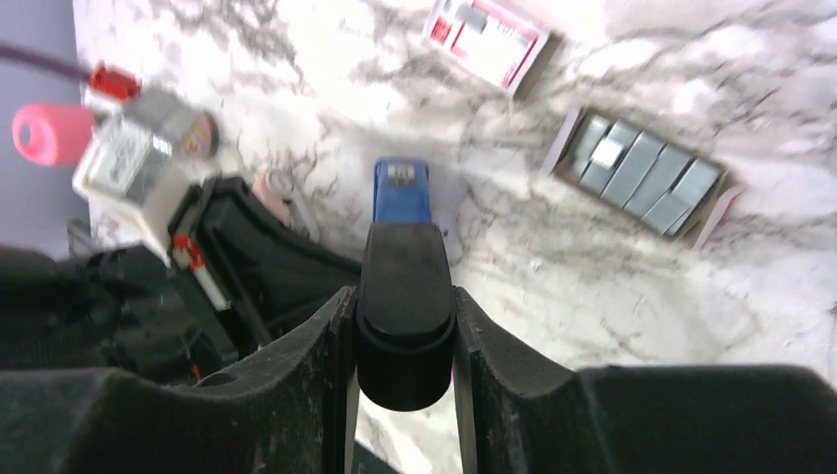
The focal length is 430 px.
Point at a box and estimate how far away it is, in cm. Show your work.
Pixel: (684, 195)
Edges: (560, 129), (721, 216)
Size in the image = √((721 - 560)² + (216 - 129)²) = 183 px
True size ≈ 8.3 cm
Depth = focal length · true size / size in the image = 430 · 8.3 / 183 = 19.5 cm
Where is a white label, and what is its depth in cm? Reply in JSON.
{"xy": [126, 143], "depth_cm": 17.1}
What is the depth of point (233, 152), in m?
0.38
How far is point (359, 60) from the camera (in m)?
0.29
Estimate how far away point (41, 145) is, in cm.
28.9
